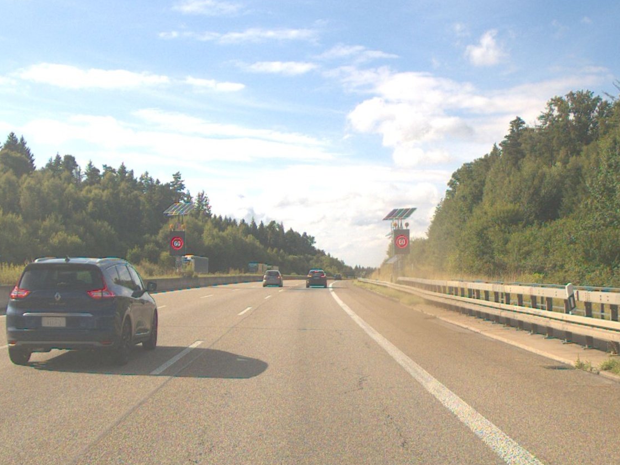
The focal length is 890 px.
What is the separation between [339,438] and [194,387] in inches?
155

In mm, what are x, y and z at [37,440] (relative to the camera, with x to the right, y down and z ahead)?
(-2445, 1777, 7950)

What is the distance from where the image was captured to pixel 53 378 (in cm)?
1240

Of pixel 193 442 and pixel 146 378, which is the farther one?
pixel 146 378

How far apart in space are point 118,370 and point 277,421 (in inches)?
204

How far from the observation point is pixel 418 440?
815 centimetres

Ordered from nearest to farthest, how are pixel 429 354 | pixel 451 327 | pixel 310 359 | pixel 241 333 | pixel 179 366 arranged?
pixel 179 366 → pixel 310 359 → pixel 429 354 → pixel 241 333 → pixel 451 327

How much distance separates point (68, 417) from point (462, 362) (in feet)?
27.1

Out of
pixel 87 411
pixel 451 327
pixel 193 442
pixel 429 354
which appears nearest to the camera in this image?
pixel 193 442

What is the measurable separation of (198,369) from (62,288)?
2663 millimetres

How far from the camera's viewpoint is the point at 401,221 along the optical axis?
77732 millimetres

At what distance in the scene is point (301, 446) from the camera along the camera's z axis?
7.76 meters

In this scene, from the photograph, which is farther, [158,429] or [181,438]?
[158,429]

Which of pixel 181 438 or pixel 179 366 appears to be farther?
pixel 179 366

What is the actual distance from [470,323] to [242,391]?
14550mm

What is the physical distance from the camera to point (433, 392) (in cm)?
1144

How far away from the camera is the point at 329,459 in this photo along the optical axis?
7195 millimetres

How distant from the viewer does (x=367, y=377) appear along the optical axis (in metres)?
13.1

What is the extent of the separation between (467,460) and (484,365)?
25.5 ft

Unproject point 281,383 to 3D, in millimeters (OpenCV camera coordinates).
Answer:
(-400, 1987, 12248)

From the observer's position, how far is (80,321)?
11992 millimetres

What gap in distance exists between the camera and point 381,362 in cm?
1538

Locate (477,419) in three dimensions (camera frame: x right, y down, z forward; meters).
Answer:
(1.76, 1.88, 9.31)
